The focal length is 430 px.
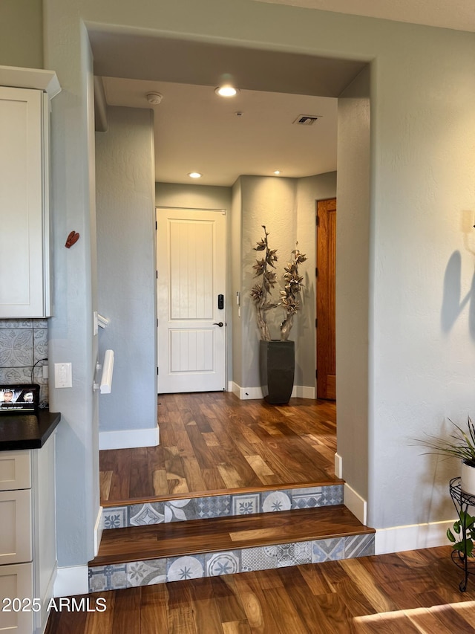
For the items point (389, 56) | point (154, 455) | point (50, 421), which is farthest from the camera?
point (154, 455)

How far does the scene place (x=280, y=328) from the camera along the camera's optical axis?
4.95 meters

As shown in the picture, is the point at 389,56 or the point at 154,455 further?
the point at 154,455

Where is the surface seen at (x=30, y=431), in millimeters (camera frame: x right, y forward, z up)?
(-819, 1688, -451)

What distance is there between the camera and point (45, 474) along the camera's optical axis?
1.82 metres

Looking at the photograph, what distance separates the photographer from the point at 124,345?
10.9ft

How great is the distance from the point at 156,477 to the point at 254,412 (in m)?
1.84

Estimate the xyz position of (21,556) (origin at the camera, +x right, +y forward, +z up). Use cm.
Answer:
(-82, 162, -91)

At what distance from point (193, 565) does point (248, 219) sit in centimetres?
368

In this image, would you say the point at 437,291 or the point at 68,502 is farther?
the point at 437,291

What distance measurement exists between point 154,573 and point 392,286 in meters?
1.91

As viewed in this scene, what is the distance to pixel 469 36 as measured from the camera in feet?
7.73

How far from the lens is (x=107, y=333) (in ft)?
10.8

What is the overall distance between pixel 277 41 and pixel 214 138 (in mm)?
1736

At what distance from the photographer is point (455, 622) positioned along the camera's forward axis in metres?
1.85

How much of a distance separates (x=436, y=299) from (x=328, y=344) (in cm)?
257

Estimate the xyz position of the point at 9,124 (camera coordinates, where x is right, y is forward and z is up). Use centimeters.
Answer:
(-93, 175, 79)

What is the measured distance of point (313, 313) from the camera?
4992 millimetres

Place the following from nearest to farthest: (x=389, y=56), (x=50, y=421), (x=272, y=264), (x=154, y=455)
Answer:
(x=50, y=421) → (x=389, y=56) → (x=154, y=455) → (x=272, y=264)

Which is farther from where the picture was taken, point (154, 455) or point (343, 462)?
point (154, 455)

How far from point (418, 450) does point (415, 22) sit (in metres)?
2.31

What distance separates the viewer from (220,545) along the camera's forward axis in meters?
2.17

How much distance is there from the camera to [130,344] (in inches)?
131
